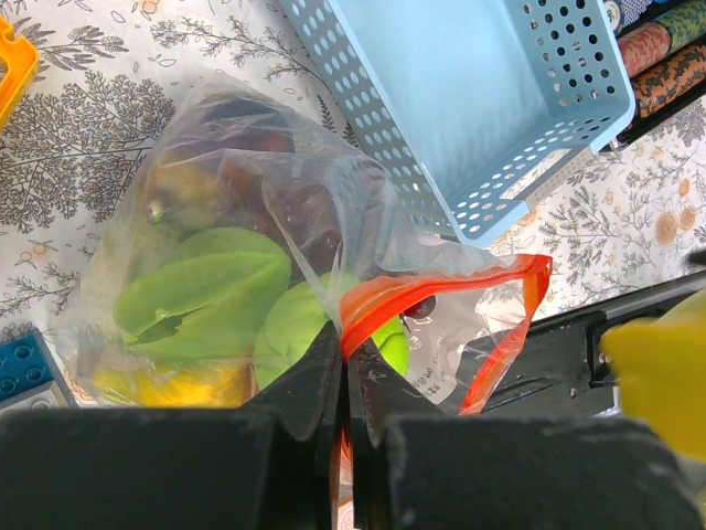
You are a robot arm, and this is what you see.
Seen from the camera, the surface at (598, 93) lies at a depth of 0.411 m.
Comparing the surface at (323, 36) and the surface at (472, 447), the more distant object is the surface at (323, 36).
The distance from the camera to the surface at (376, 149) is 0.362 m.
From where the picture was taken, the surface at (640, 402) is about 0.139 m away.
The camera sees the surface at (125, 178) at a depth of 0.322 m.
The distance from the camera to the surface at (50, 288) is 0.312 m.
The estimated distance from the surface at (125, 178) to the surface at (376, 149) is 0.180 m.
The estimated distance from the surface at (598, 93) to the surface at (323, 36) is 0.250 m.
